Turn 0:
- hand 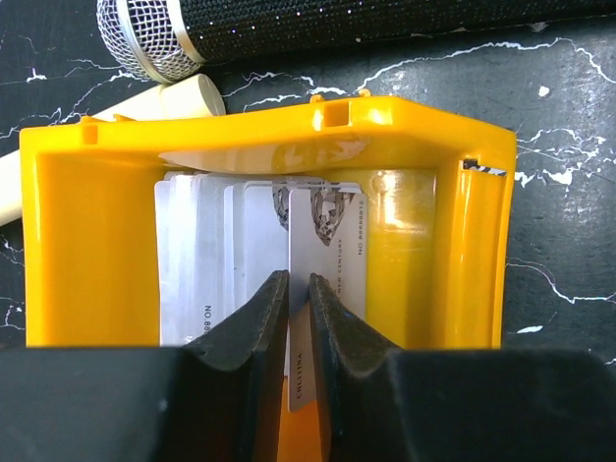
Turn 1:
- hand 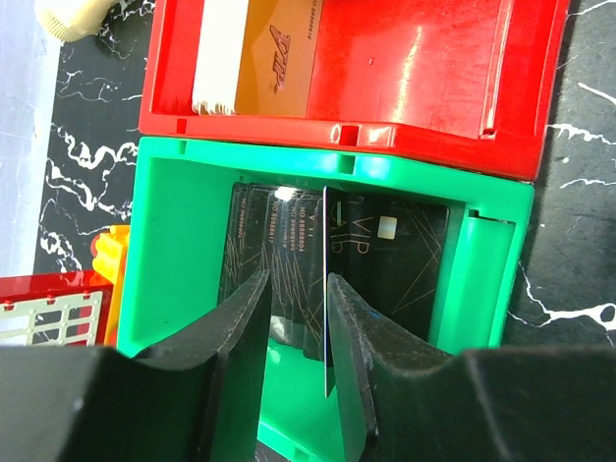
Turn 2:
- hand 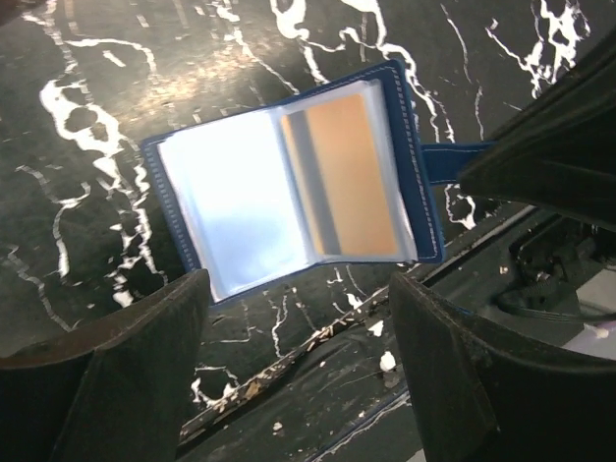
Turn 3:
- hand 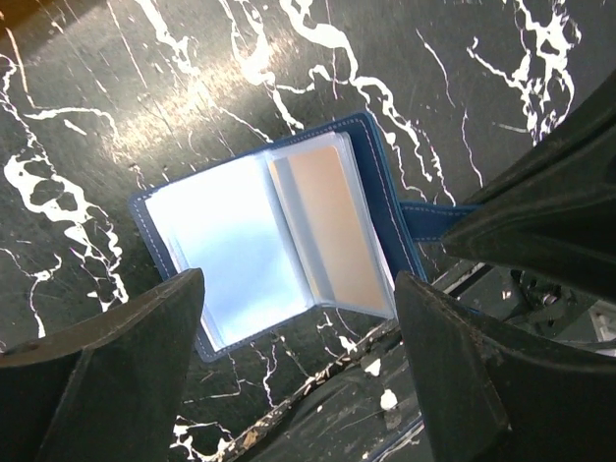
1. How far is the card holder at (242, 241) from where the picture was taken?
I'd say 21.4 centimetres.
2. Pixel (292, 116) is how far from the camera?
Looks like 22.3 centimetres.
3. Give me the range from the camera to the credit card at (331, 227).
About 19.3 centimetres.
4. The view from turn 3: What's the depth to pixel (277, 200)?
Maybe 21.6 centimetres.
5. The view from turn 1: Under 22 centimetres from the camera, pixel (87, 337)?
nope
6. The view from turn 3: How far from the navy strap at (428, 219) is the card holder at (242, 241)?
Close to 10.3 centimetres.
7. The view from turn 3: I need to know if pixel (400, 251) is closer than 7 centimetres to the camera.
nope
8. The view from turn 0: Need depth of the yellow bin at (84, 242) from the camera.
The yellow bin at (84, 242) sits about 15.9 centimetres away.
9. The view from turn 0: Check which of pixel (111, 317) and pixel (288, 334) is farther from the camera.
Farther: pixel (111, 317)
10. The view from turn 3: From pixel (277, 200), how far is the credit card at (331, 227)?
It's about 4.0 centimetres.
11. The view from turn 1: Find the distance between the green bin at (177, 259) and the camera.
The camera is 22.2 centimetres from the green bin at (177, 259).
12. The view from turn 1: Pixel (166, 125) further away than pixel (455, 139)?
yep
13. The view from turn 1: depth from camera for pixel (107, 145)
35.3 centimetres or so.
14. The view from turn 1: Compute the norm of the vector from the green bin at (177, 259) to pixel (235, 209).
The distance is about 4.8 centimetres.
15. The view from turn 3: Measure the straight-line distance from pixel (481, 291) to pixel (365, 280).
My estimate is 14.0 centimetres.
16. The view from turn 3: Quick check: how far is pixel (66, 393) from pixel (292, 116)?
approx 18.9 centimetres
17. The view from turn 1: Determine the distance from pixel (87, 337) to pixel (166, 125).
Close to 19.8 centimetres.
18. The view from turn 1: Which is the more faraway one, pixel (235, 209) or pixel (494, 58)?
pixel (235, 209)
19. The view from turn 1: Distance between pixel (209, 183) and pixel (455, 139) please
Close to 14.7 centimetres.
